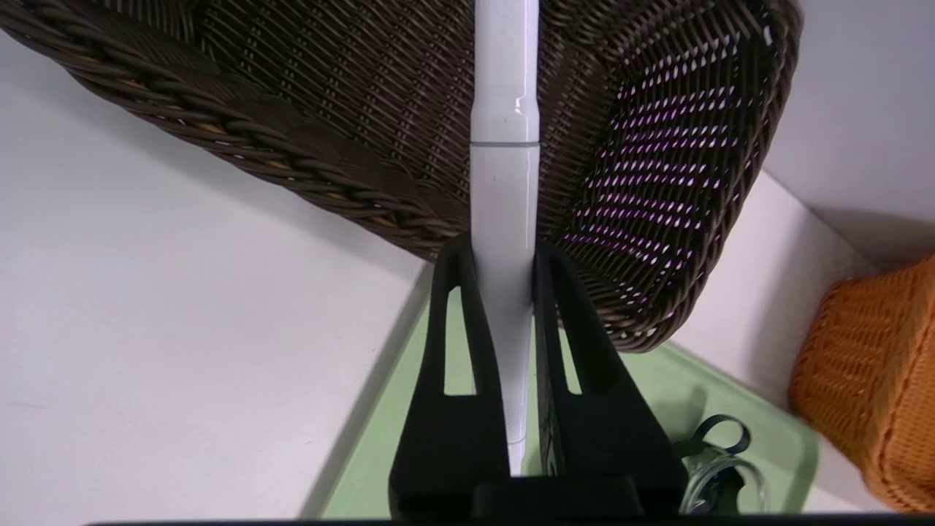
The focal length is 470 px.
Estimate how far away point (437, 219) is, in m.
0.18
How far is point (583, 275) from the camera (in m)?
0.25
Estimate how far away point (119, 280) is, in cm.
23.0
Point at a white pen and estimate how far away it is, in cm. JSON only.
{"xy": [505, 182], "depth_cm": 11.6}
